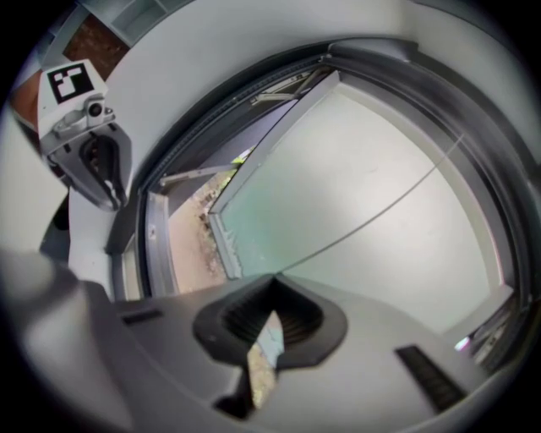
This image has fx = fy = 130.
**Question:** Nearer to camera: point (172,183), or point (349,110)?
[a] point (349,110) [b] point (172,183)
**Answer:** [a] point (349,110)

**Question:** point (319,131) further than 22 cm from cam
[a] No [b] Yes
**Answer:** [b] Yes

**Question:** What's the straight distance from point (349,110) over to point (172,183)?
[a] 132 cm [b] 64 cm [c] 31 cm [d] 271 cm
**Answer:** [b] 64 cm

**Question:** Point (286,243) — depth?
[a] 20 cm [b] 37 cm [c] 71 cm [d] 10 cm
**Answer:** [b] 37 cm

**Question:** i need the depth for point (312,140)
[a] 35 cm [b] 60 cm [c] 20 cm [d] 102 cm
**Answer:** [a] 35 cm

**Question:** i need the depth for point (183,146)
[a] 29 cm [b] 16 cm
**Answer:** [a] 29 cm

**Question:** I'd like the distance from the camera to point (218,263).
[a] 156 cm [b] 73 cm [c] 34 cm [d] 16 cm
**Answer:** [a] 156 cm

